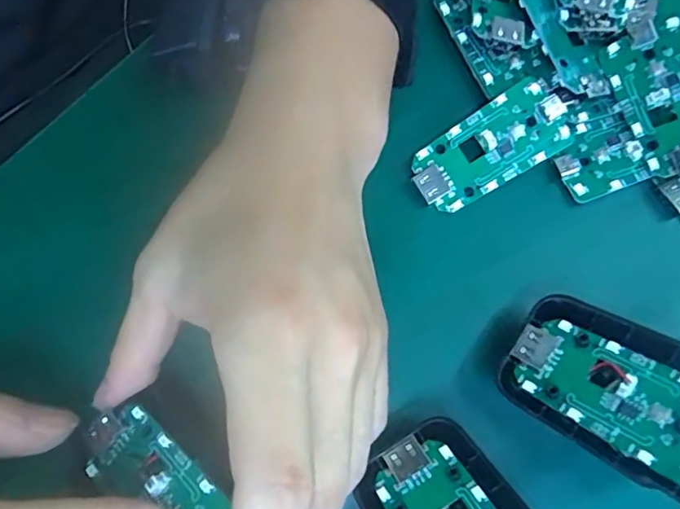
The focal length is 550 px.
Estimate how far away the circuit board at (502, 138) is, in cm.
22.3
